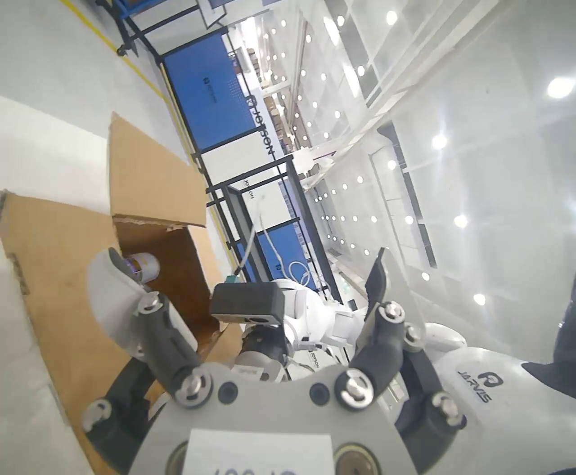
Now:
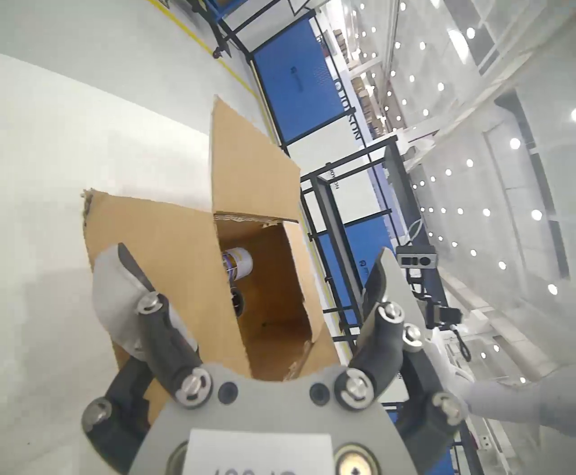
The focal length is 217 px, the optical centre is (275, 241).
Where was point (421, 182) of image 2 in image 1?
[325, 195]
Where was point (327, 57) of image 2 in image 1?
[239, 74]
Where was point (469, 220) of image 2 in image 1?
[362, 225]
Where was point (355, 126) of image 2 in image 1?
[268, 141]
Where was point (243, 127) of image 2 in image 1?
[142, 140]
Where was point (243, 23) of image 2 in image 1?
[153, 25]
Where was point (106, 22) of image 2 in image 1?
[0, 11]
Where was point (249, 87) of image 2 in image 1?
[159, 90]
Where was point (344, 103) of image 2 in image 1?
[256, 119]
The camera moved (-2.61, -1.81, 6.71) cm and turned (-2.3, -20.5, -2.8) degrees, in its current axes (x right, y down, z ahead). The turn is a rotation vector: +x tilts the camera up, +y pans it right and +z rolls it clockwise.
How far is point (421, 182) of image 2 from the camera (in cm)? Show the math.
Match in image 1: (325, 195)
Lens distortion: small
Corrected for the turn = (325, 195) rotated by (2.3, 20.5, 2.8) degrees = (423, 182)
Shift in x = 423 - 421 = 2 px, too small to triangulate
Depth: about 535.8 cm
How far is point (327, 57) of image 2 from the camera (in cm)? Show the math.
Match in image 1: (239, 74)
Lens distortion: too large to triangulate
Depth: about 268.7 cm
